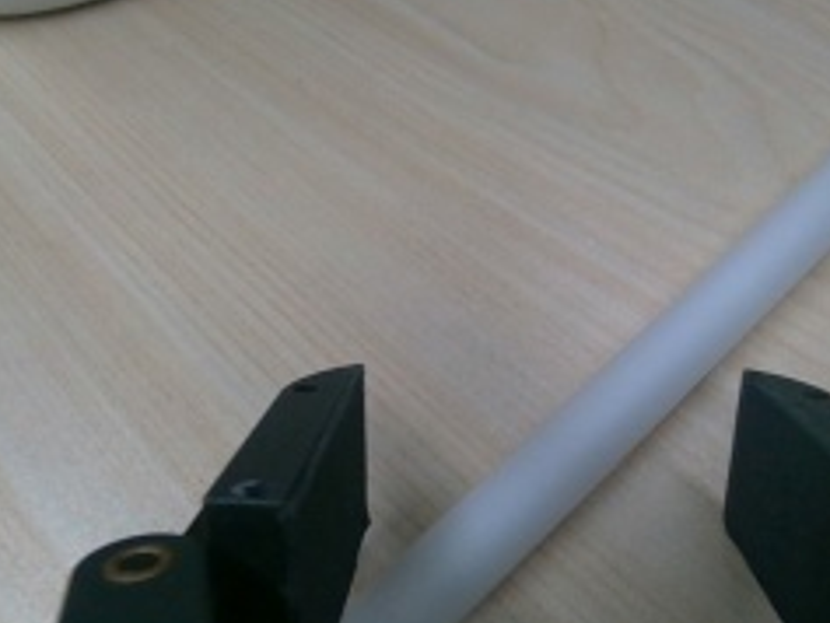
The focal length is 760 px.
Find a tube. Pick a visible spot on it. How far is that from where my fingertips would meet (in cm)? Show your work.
Where the fingertips would meet: pixel (535, 411), depth: about 11.2 cm
Tube: pixel (407, 614), depth: about 9.8 cm
Ahead = object depth - fingertip depth = 9.8 - 11.2 = -1.4 cm
Right of the fingertips: about -1.7 cm
Down from the fingertips: about 2.5 cm
Distance = sqrt(ahead^2 + right^2 + down^2) = sqrt((-1.4)^2 + (-1.7)^2 + 2.5^2) = 3.3 cm
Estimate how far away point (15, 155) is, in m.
0.154
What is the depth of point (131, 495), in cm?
11.5
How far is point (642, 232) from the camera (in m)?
0.137
